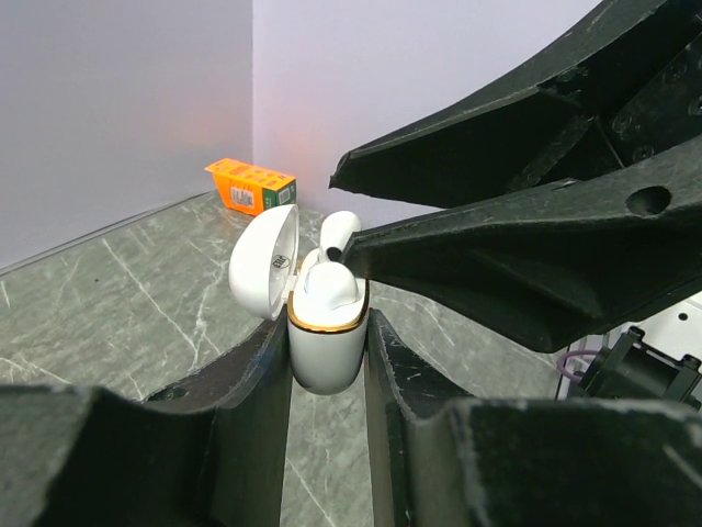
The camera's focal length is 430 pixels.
Q: Depth-wise, how much farther is the point at [670, 373] than the point at [437, 127]? Report lengths in cm. Roughly is fine. Spell it out.
A: twenty-four centimetres
Q: whether the point at [471, 75] is farther from the viewer than the point at [260, 41]
Reply YES or NO.
A: NO
Q: Find the distance between the point at [150, 224] and the camera. Report lengths in cm. Roughly is fine. Spell it out.
A: seventy-five centimetres
Q: Check which of the point at [654, 368] and the point at [375, 77] is farther from the camera.
A: the point at [375, 77]
Q: what's the real distance the point at [670, 373] to the point at [471, 75]
Report lengths in cm. Roughly is fine. Spell it out.
A: forty-nine centimetres
Q: Determine the distance from the point at [437, 127] to the point at [654, 368]. Report lengths in cm. Roughly is fine. Spell it out.
A: thirty-seven centimetres
